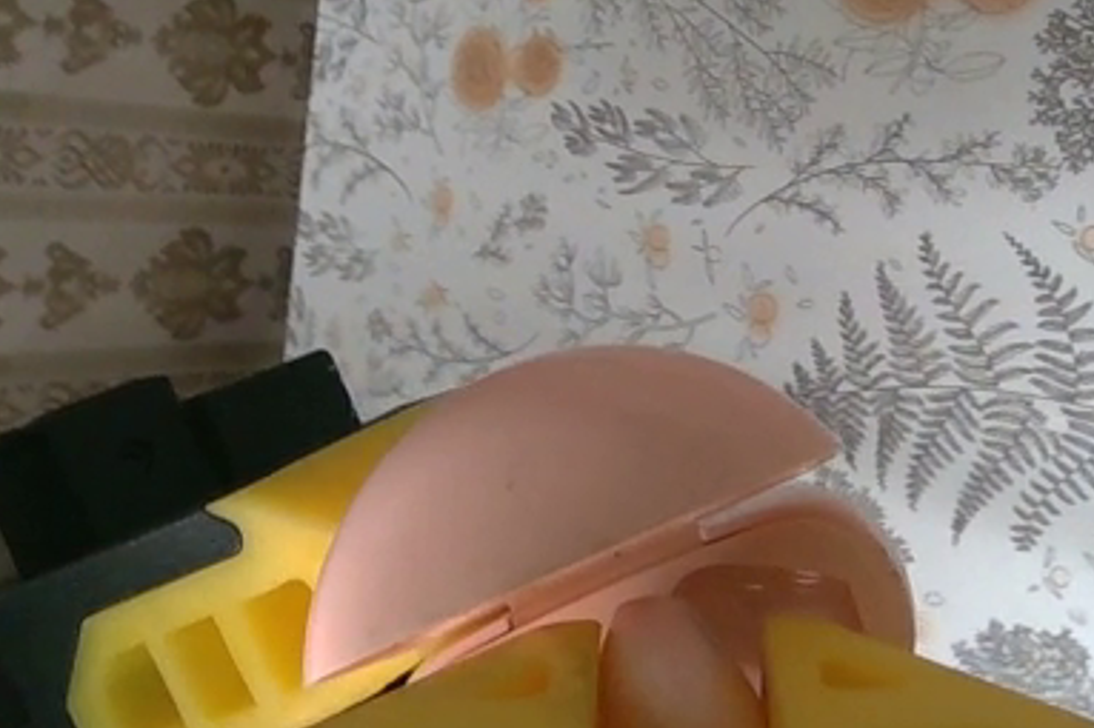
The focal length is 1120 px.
From the lens, the case lid seen at (561, 475) is about 8.3 centimetres away.
The length of the case lid seen at (561, 475) is about 3.9 centimetres.
The case lid seen at (561, 475) is approximately 2.0 centimetres in width.
